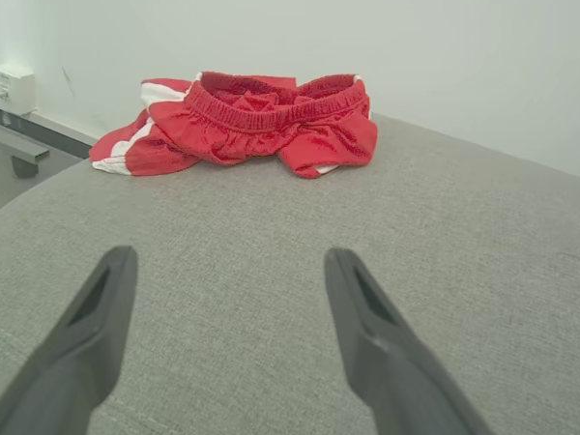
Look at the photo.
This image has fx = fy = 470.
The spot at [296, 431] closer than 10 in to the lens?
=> yes
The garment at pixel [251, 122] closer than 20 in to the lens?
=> yes
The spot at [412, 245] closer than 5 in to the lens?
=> no
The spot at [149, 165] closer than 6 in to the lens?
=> no
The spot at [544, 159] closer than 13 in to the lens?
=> no
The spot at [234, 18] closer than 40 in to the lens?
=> yes
